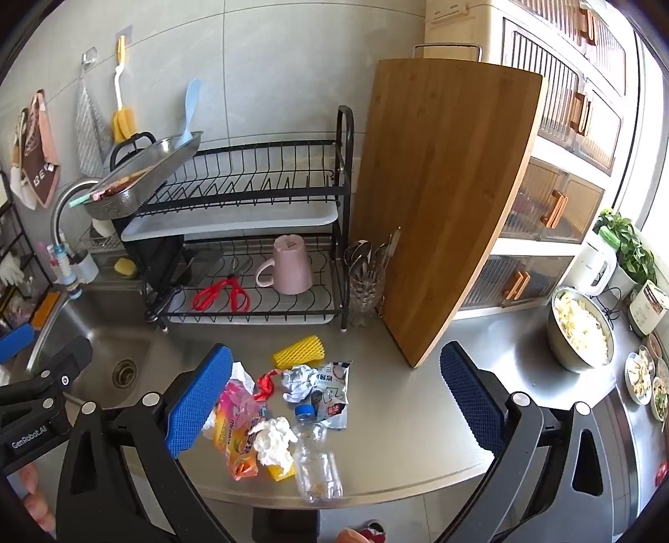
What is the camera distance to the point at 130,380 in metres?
0.584

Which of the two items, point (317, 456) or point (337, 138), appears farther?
point (337, 138)

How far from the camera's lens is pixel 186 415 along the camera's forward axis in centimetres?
6.6

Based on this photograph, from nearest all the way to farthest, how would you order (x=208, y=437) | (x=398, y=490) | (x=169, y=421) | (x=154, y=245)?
1. (x=169, y=421)
2. (x=398, y=490)
3. (x=208, y=437)
4. (x=154, y=245)

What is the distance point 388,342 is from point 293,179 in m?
0.392

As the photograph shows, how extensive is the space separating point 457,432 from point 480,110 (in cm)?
49.1

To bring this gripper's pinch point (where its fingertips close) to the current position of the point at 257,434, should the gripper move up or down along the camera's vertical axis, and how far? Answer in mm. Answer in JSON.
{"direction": "down", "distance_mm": 190}

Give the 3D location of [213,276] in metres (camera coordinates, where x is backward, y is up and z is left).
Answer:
(-0.567, -0.004, 0.286)

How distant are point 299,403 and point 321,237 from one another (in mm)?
404

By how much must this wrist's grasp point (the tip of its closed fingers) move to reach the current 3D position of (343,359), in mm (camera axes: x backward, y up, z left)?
(-340, -124, -16)

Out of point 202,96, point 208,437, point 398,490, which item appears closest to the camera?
point 398,490

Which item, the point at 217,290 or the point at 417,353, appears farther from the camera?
the point at 217,290

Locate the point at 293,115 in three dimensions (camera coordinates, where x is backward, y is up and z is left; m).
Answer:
(-0.449, 0.326, 0.083)

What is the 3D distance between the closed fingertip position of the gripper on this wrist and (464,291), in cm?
25.5

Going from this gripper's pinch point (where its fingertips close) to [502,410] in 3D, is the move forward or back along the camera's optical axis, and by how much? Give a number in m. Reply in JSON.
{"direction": "back", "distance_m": 0.069}

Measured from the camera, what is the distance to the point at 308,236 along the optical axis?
0.644 m

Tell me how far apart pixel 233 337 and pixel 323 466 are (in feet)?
1.005

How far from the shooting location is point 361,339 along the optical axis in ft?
1.649

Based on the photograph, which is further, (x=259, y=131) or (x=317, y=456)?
(x=259, y=131)

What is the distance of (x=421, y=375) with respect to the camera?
44.3 centimetres

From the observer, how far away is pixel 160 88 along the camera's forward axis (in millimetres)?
348

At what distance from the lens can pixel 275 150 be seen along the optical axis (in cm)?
50.4

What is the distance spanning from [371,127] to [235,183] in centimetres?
32.3

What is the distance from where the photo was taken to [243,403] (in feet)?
1.140

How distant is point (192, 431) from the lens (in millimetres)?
67

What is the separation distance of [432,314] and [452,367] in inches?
12.04

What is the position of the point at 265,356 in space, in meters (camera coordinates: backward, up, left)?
(-0.462, -0.158, 0.131)
